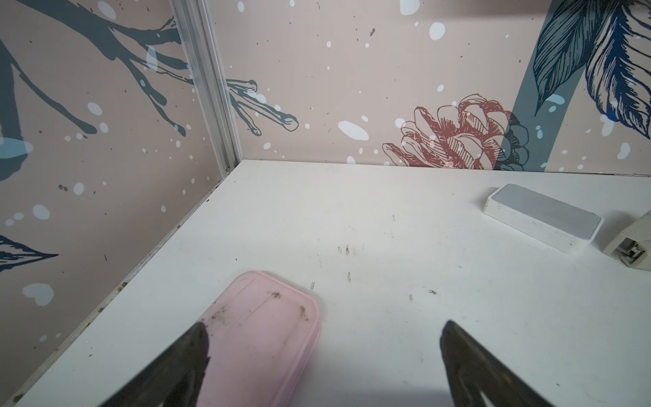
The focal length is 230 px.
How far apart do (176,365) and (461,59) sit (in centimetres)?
49.5

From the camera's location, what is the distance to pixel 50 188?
0.233 metres

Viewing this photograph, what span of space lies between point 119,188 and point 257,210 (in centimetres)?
17.8

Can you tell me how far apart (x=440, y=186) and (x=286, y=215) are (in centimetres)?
25.5

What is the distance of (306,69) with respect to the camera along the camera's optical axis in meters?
0.419

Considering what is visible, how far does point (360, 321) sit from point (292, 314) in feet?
0.214

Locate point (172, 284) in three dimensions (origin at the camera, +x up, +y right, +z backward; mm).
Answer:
(-82, -166, -250)

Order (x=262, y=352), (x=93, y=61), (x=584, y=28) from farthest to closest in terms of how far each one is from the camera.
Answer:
(x=584, y=28)
(x=93, y=61)
(x=262, y=352)

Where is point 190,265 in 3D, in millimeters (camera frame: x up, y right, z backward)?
(-67, -158, -269)

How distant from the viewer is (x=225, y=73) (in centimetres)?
43.8

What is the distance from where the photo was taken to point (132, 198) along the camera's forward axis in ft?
1.044

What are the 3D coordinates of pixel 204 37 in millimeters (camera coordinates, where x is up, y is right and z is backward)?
(269, -210, -392)

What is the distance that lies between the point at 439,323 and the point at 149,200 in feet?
1.331

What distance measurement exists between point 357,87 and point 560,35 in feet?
1.014

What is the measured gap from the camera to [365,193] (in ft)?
1.225

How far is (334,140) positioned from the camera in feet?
1.572

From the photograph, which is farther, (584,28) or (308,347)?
(584,28)

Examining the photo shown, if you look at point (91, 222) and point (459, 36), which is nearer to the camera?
point (91, 222)

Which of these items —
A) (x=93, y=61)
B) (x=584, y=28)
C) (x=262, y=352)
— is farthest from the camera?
(x=584, y=28)

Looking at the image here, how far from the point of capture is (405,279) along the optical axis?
9.74 inches

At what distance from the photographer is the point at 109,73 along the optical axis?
0.912 feet

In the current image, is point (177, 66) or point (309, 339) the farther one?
point (177, 66)

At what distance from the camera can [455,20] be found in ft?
1.174
